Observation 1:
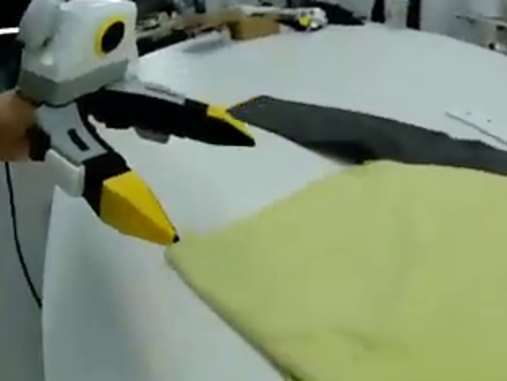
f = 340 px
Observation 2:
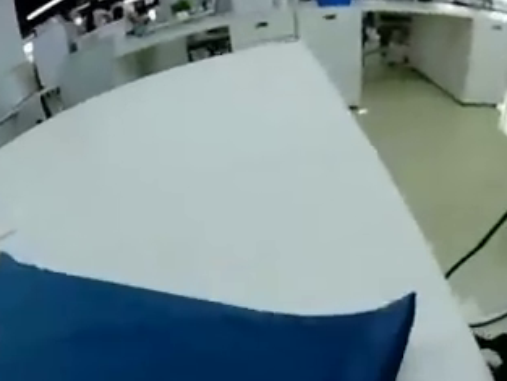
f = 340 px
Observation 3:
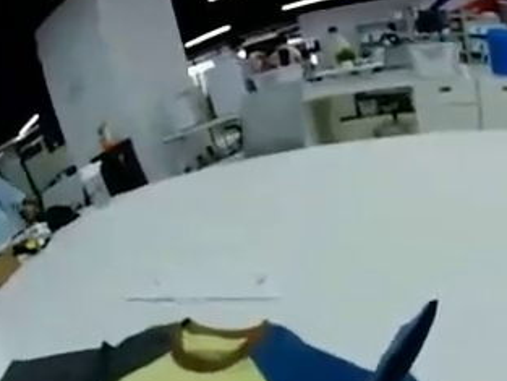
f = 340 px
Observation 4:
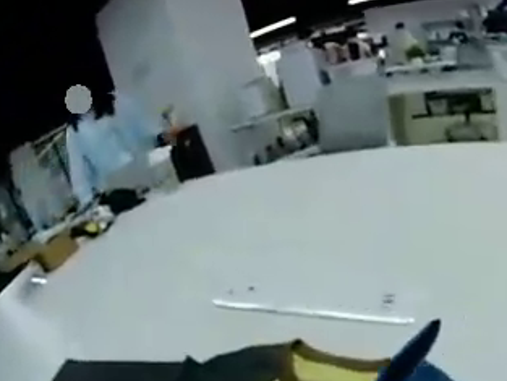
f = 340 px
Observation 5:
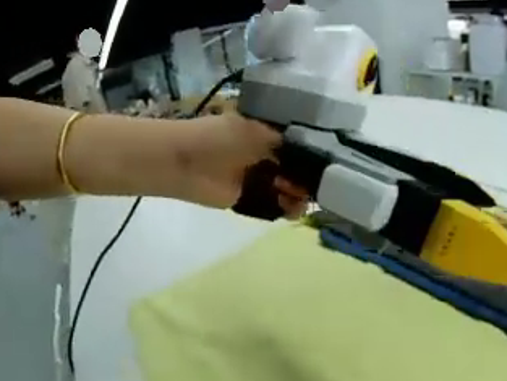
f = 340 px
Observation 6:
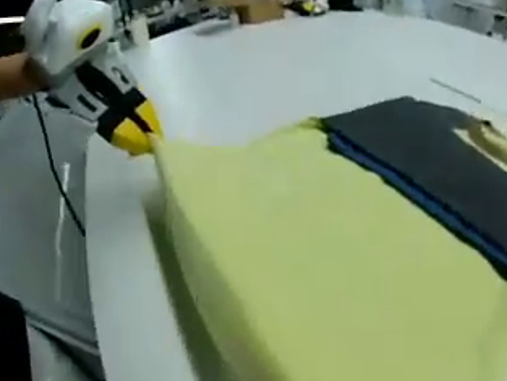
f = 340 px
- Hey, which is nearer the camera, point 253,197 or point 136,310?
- point 136,310
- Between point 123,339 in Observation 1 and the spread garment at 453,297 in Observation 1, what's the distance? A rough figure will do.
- approximately 25 cm
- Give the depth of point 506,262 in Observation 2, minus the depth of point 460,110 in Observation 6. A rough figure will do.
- 61 cm
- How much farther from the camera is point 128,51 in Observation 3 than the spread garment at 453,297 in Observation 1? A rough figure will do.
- 257 cm
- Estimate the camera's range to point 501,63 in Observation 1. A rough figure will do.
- approximately 70 cm
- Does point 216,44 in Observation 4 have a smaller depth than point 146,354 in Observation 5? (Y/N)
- N
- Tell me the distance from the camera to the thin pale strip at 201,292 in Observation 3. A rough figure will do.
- approximately 47 cm
